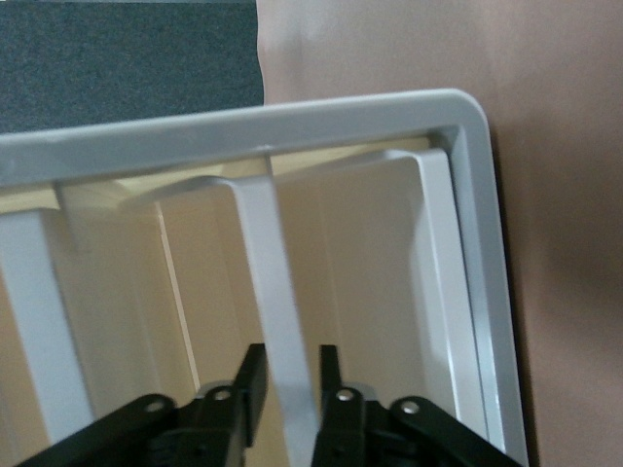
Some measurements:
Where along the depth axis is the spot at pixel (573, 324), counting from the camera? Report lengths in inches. around 4.9 in
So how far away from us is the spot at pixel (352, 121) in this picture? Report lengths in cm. around 12.1 cm
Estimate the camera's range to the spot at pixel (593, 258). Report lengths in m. around 0.115 m
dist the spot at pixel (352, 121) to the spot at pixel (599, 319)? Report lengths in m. around 0.099 m
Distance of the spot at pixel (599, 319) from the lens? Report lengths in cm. around 11.6 cm
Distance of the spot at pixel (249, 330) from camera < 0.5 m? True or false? true
